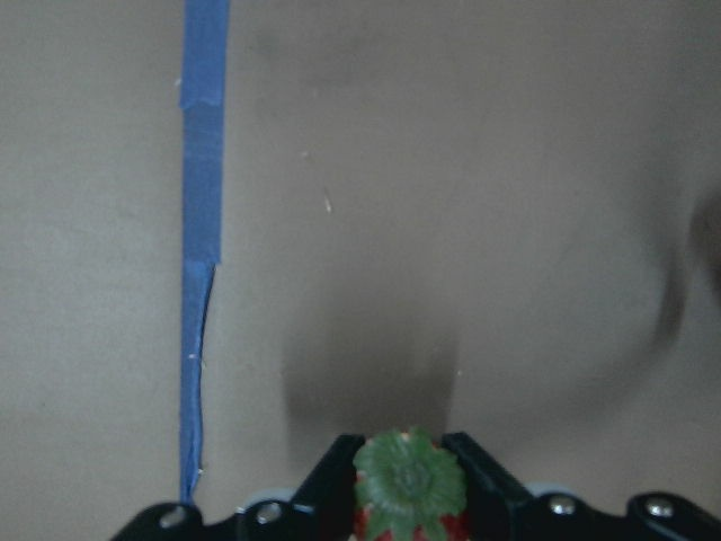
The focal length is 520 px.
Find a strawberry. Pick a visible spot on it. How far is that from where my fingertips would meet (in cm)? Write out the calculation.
Where the fingertips would meet: at (401, 460), depth ~ 16.0 cm
Strawberry: at (409, 481), depth ~ 12.8 cm
Forward = object depth - fingertip depth = 12.8 - 16.0 = -3.2 cm
Right of the fingertips ~ -0.1 cm
Down from the fingertips ~ -0.6 cm
Distance = sqrt(forward**2 + right**2 + down**2) = sqrt((-3.2)**2 + (-0.1)**2 + (-0.6)**2) = 3.3 cm
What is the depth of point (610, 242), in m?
0.142
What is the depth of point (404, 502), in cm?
12.4
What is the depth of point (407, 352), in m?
0.148
